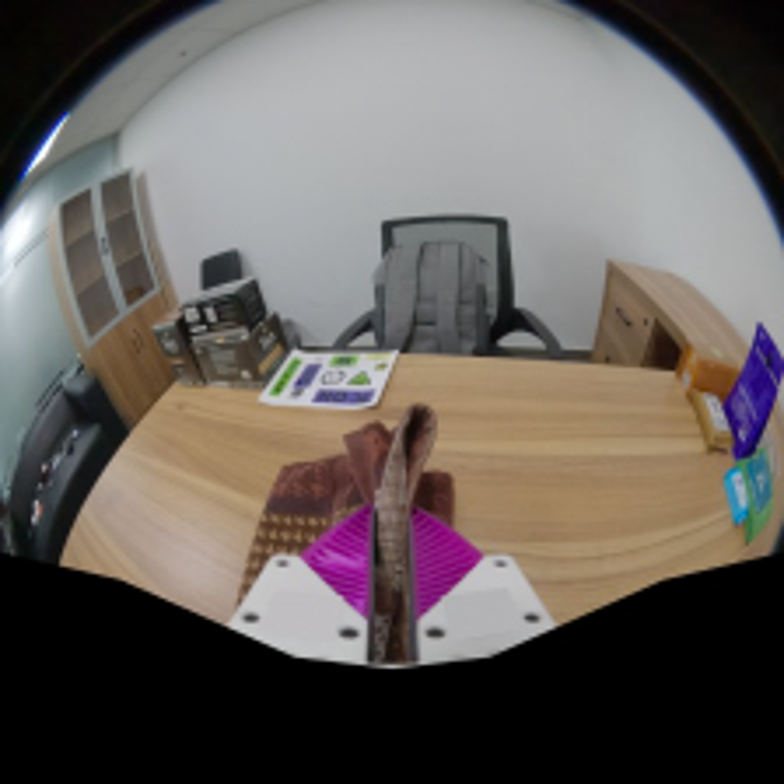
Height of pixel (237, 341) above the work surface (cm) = 9.2
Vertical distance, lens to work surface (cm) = 26.4
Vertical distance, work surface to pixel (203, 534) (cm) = 0.0
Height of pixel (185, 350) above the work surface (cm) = 8.6
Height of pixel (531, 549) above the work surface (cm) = 0.0
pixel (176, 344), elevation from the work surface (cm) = 10.2
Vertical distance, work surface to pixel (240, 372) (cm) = 3.7
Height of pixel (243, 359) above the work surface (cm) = 6.0
